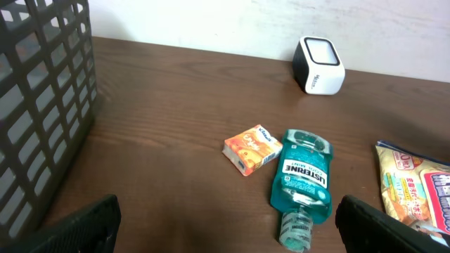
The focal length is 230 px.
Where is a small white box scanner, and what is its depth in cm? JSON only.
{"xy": [319, 70], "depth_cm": 47.1}
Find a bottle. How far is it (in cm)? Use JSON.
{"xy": [300, 197], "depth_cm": 25.6}
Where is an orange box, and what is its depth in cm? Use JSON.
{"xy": [252, 147], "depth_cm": 31.5}
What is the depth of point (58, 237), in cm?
6.0
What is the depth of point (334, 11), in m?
0.55
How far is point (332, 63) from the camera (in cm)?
48.5
